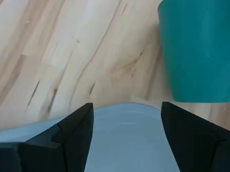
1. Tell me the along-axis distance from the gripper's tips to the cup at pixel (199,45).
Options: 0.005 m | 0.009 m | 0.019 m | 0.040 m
0.040 m
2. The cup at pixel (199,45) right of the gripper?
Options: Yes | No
Yes
